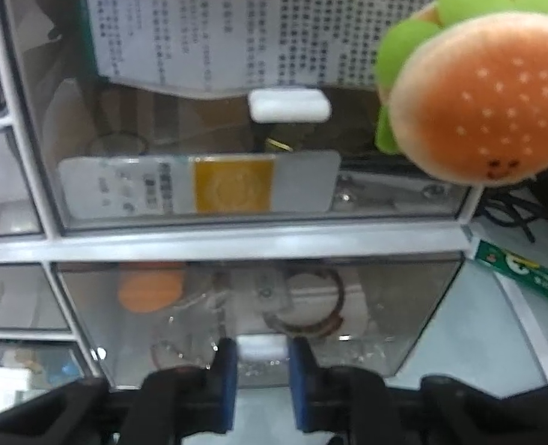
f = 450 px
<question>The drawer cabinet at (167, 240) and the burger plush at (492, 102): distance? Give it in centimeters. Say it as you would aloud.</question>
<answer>ten centimetres</answer>
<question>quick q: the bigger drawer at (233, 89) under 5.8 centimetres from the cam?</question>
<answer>no</answer>
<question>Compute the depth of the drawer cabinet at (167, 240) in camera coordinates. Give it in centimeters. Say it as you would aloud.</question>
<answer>thirteen centimetres</answer>
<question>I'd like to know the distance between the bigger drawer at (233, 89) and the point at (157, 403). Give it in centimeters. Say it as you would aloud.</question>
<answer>eight centimetres</answer>
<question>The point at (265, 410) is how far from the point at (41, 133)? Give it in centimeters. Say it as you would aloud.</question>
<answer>fifteen centimetres</answer>
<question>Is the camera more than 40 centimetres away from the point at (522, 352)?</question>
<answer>no</answer>
